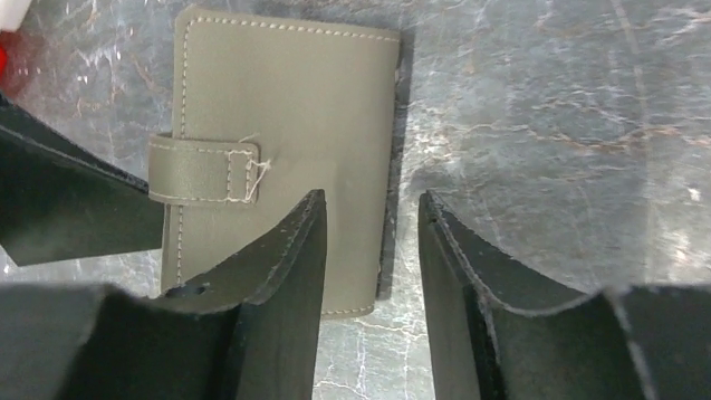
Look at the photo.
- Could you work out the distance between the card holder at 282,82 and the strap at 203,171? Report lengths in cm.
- ~3.8 cm
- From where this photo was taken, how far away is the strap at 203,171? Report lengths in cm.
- Roughly 15.4 cm from the viewpoint.
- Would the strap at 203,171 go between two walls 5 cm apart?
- yes
